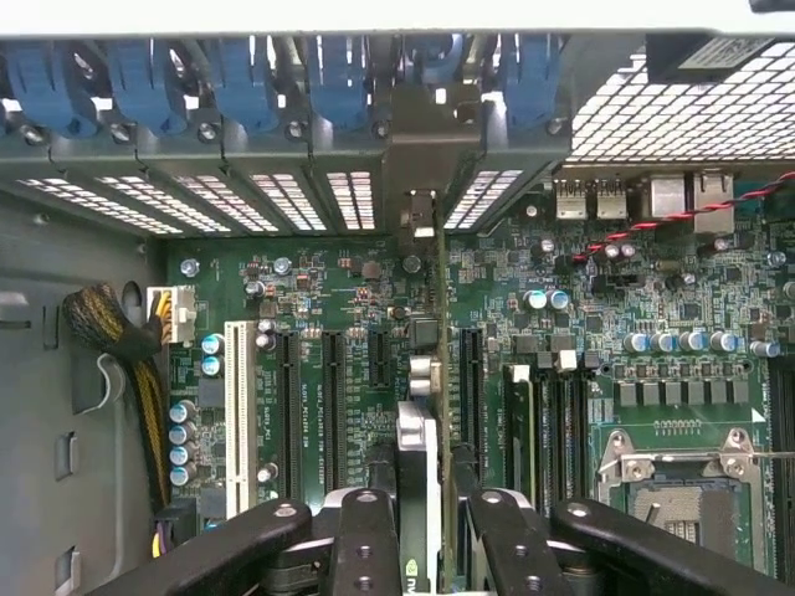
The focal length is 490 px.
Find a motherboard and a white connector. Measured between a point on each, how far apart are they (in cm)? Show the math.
Motherboard: pixel (614, 375), depth ~ 22.3 cm
White connector: pixel (183, 294), depth ~ 20.5 cm
Difference in the image plane ~ 19.3 cm
Depth difference = 22.3 - 20.5 = 1.8 cm
Total distance = sqrt(difference in the image plane**2 + depth difference**2) = sqrt(19.3**2 + 1.8**2) = 19.4 cm
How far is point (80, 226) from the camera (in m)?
0.168
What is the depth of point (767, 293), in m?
0.226
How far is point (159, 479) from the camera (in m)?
0.210
